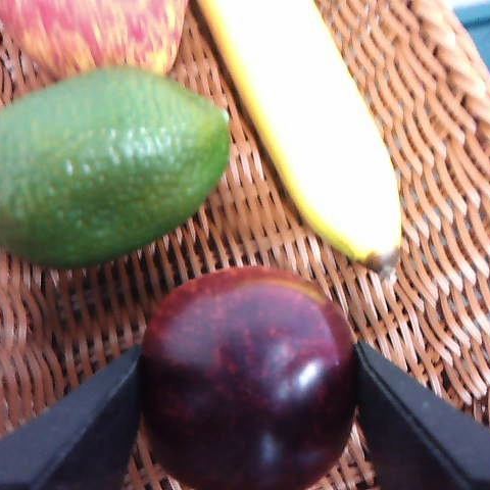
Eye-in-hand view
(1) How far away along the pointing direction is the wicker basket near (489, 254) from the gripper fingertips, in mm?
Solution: 35
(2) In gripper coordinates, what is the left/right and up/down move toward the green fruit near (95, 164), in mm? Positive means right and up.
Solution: (-46, 46)
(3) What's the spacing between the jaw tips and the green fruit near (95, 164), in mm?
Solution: 71
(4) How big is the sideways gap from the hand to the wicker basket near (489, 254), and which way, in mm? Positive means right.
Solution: 76
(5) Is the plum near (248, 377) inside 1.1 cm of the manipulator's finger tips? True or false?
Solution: False.
